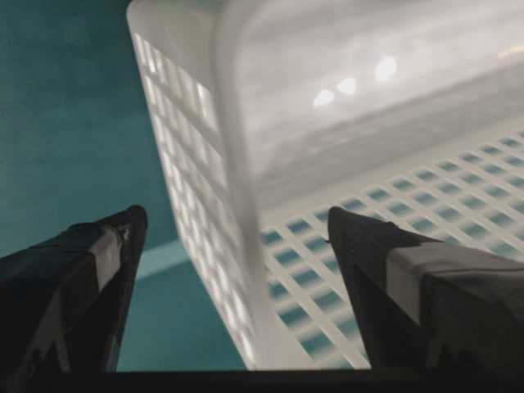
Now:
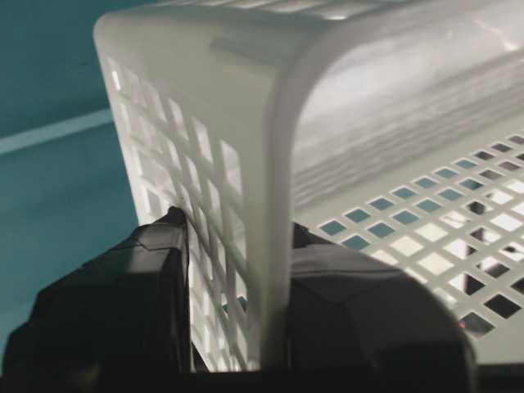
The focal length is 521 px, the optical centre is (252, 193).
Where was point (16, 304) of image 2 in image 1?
out of view
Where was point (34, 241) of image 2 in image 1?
out of view
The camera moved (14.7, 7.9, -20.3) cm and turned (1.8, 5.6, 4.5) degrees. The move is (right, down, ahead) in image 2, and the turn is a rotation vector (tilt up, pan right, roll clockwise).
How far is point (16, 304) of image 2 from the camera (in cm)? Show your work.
Same point in image 1: out of view, so can't triangulate
Estimated depth ≈ 47.4 cm
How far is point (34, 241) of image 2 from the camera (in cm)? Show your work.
Same point in image 1: out of view, so can't triangulate
Estimated depth ≈ 46.9 cm
